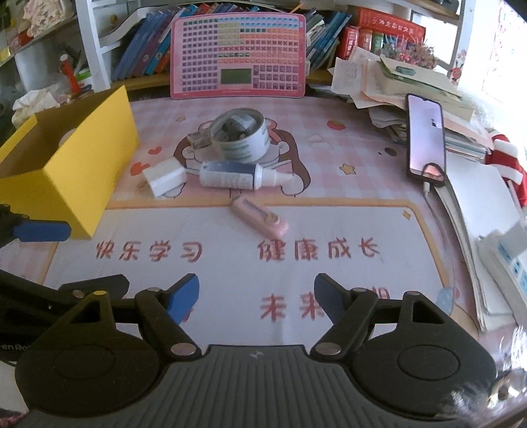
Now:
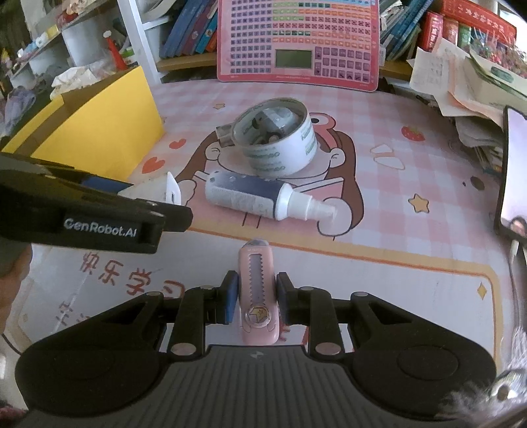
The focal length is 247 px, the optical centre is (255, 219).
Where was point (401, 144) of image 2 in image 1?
[327, 132]
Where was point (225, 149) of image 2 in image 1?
[199, 150]
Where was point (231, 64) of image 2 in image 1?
[183, 83]
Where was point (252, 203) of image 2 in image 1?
[237, 179]
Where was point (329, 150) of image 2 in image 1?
[276, 143]
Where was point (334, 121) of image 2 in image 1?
[275, 123]
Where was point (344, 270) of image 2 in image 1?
[307, 213]
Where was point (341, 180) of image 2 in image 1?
[290, 161]
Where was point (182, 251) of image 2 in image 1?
[190, 221]
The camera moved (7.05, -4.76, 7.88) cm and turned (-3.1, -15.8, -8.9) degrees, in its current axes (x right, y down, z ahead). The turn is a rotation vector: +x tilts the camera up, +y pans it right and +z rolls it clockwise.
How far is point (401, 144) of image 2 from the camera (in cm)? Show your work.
In image 1: (327, 132)
Lens distortion: too large to triangulate
Estimated depth ~ 27.0 cm
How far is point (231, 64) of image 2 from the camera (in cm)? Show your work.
In image 1: (183, 83)
Lens distortion: too large to triangulate
Estimated depth ~ 41.9 cm
